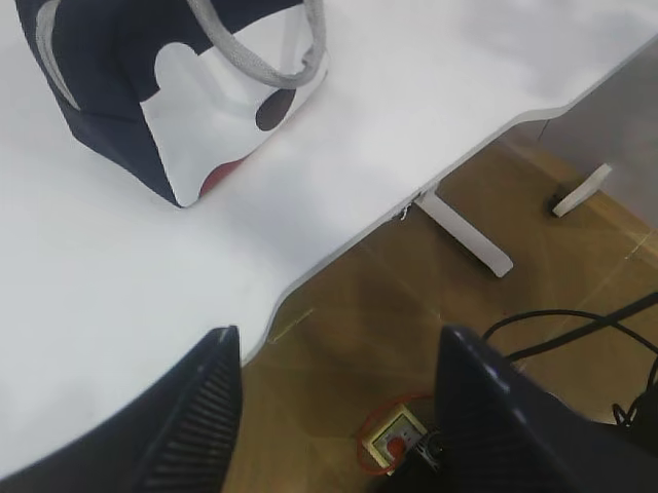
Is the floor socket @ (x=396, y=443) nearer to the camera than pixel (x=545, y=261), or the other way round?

the floor socket @ (x=396, y=443)

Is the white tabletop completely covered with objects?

No, most of the white tabletop is bare.

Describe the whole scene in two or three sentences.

A white table with a wavy edge fills the upper left of the view, and a dark blue and white fabric item with a grey strap sits on it. Below the table is a brown floor with black cables and a square metal-framed fitting. Two dark gripper fingers reach in from the bottom of the picture.

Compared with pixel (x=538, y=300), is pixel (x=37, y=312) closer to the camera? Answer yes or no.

yes

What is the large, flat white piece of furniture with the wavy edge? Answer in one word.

Table

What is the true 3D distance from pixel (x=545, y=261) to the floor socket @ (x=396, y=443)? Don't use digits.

sixty centimetres

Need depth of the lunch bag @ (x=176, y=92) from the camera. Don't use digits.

thirty-seven centimetres

